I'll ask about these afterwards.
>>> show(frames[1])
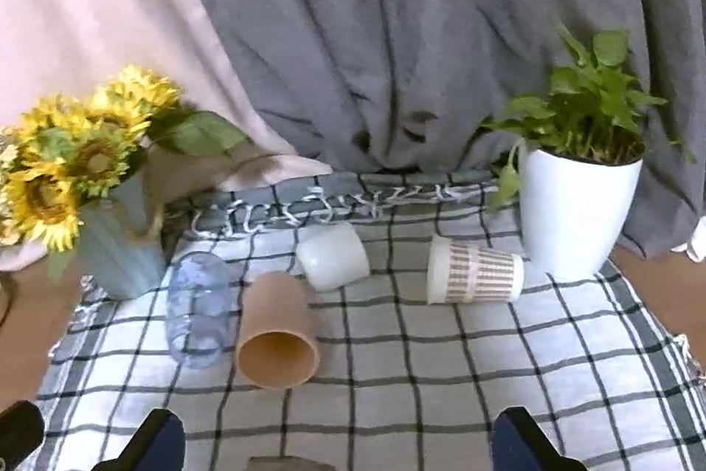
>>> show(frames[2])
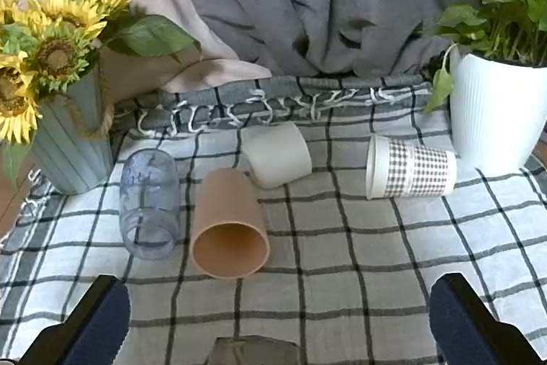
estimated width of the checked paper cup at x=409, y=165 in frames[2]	6.0cm
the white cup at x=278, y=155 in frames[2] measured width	7.1cm
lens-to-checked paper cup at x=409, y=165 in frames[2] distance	44.9cm
